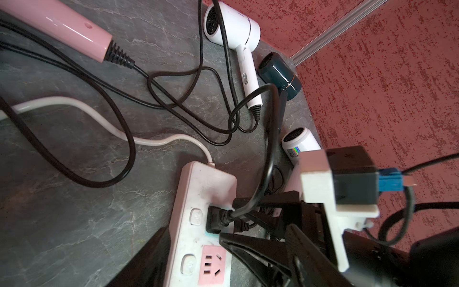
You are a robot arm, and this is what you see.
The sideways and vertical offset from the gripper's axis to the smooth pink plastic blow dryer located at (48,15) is 16.3 cm to the left and 11.9 cm up.
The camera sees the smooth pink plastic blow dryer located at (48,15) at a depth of 14.6 cm.
